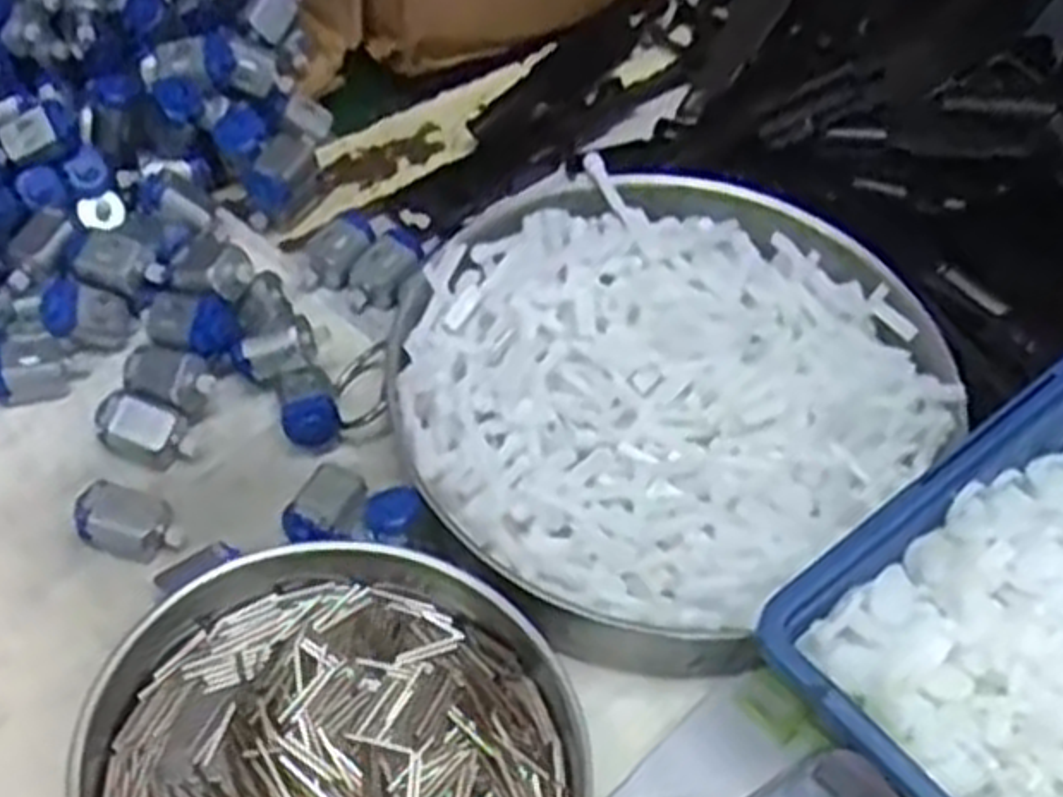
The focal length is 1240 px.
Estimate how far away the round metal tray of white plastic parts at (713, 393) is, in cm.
40.1
